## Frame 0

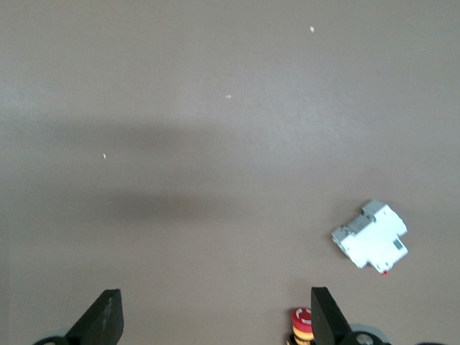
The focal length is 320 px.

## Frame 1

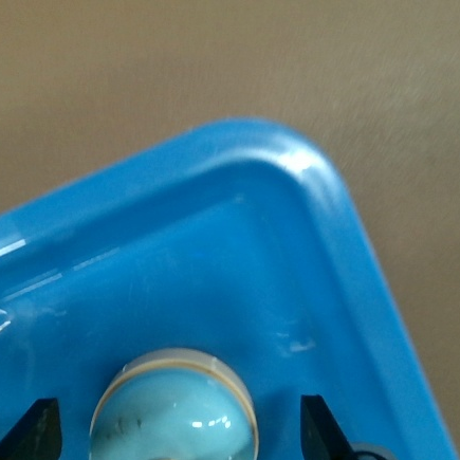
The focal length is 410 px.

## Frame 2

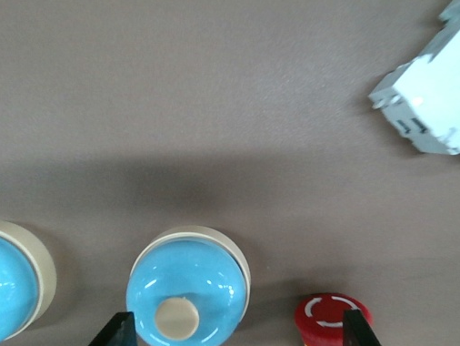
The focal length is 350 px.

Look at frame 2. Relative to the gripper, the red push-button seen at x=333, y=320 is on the right.
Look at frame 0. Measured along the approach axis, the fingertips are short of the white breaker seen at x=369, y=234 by 220 millimetres.
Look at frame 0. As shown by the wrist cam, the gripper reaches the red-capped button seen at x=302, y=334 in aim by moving down.
